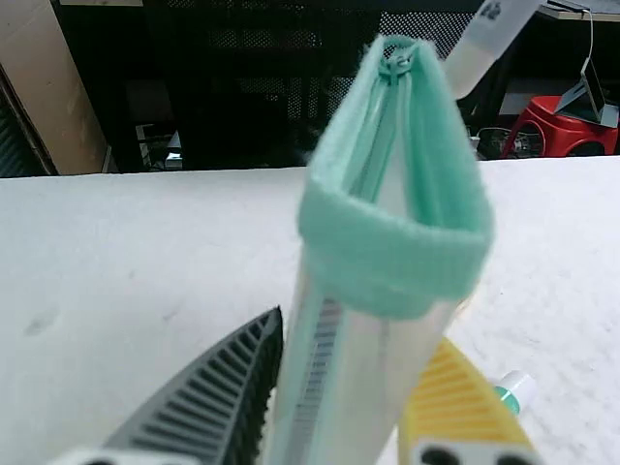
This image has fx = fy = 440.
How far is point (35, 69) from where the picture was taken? 93.5 cm
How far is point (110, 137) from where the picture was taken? 136.6 cm
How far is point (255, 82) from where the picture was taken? 56.0 cm
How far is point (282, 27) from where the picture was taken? 49.7 cm
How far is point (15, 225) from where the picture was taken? 38.7 cm
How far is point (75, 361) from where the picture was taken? 28.3 cm
